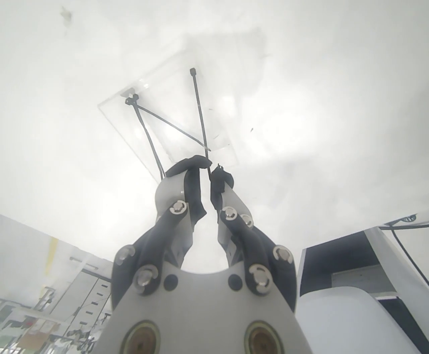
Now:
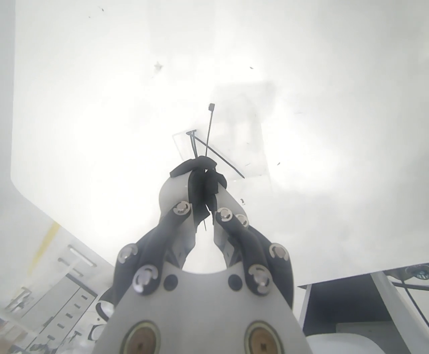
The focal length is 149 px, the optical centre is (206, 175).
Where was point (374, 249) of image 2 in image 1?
[363, 207]
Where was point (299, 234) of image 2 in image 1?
[284, 204]
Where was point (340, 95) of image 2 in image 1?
[313, 17]
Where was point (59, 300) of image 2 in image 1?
[82, 292]
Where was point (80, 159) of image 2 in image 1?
[30, 160]
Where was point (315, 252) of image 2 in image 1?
[302, 219]
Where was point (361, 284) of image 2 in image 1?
[353, 239]
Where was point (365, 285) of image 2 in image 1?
[357, 239]
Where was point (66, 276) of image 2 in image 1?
[82, 271]
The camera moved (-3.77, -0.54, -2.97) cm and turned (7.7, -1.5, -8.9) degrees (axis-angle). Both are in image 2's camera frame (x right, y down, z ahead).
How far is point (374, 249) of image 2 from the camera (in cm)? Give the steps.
Match in image 1: (363, 207)
Lens distortion: small
With the camera's turn undone = (363, 207) rotated by (-7.7, 1.5, 8.9) degrees = (371, 257)
Shift in y = 257 - 249 = 8 px, too small to triangulate
Depth ≈ 20.7 cm
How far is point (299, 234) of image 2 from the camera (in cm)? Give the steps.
Match in image 1: (284, 204)
Lens distortion: small
With the camera's turn undone = (284, 204) rotated by (-7.7, 1.5, 8.9) degrees = (285, 239)
Shift in x = 285 - 299 = -14 px
Pixels from centre = 285 - 206 = 79 px
Depth = (focal length · move right - pixels from centre · move ahead) / shift = (149 · (-3.77) - 79 · (-2.97)) / (-14) = (-561.73 - (-234.63)) / (-14) = -327.1 / (-14) = 23.4 cm
